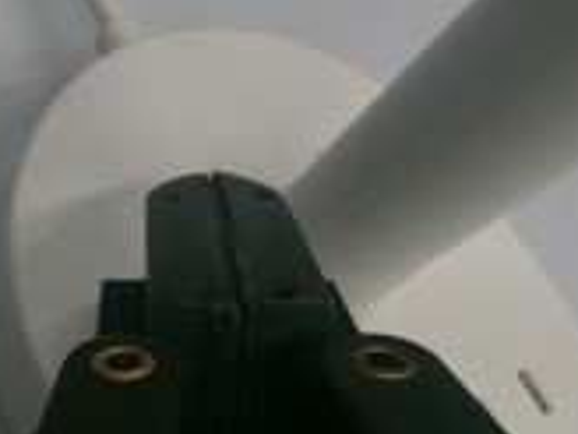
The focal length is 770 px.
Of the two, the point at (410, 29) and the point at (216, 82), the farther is the point at (410, 29).
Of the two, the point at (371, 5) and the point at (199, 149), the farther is the point at (371, 5).
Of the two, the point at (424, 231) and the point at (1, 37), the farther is the point at (1, 37).
